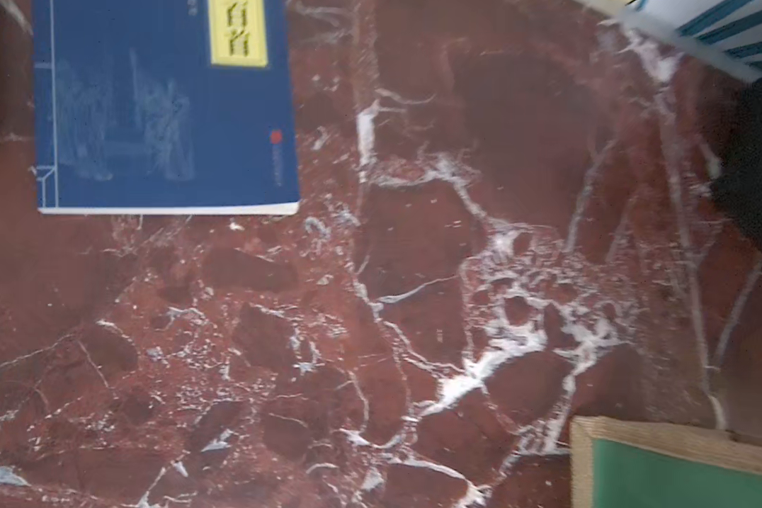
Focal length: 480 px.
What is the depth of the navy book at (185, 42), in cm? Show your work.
Physical size: about 12.9 cm
Edge pixels: (35, 44), (287, 42)
Size in the image = sqrt((287 - 35)^2 + (44 - 42)^2) = 252 px
Depth = focal length * physical size / size in the image = 480 * 12.9 / 252 = 24.6 cm
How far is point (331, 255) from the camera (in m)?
0.291
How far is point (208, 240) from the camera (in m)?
0.267
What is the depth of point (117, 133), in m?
0.247
